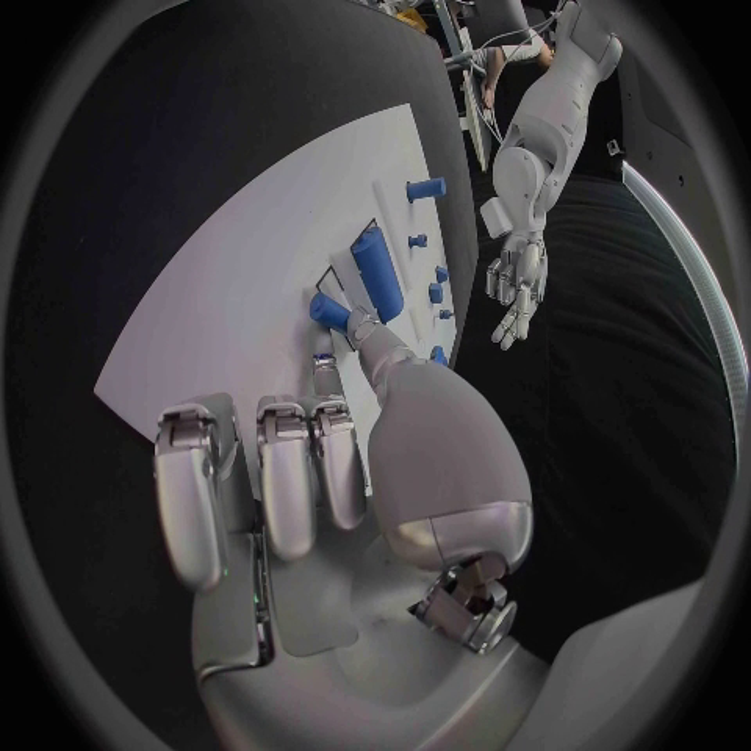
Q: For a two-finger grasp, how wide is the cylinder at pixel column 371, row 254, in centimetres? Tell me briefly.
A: About 2.4 cm, judging by the image.
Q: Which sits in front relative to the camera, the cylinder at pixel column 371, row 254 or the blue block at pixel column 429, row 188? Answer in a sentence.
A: The cylinder is nearer.
